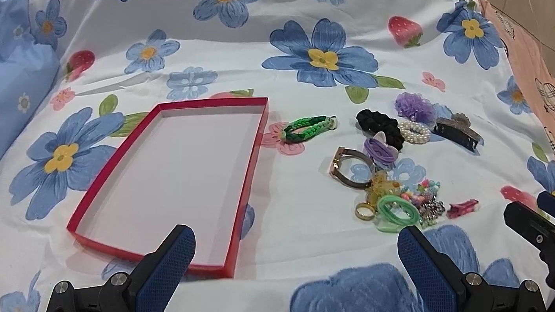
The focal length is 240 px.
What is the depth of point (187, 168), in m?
0.298
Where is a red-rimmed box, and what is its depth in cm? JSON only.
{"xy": [184, 166], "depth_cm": 30.0}
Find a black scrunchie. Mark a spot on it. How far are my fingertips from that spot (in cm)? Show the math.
Where the fingertips would meet: at (296, 221), depth ≈ 13.1 cm
Black scrunchie: at (374, 122), depth ≈ 35.1 cm
Ahead = object depth − fingertip depth = 35.1 − 13.1 = 22.0 cm
Right of the fingertips ≈ 11.8 cm
Down from the fingertips ≈ -8.9 cm
Straight-line distance = √(ahead² + right² + down²) = √(22.0² + 11.8² + (-8.9)²) = 26.5 cm
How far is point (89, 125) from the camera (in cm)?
34.1
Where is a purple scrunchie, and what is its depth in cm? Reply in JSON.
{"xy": [376, 149], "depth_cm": 31.9}
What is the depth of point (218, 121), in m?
0.380
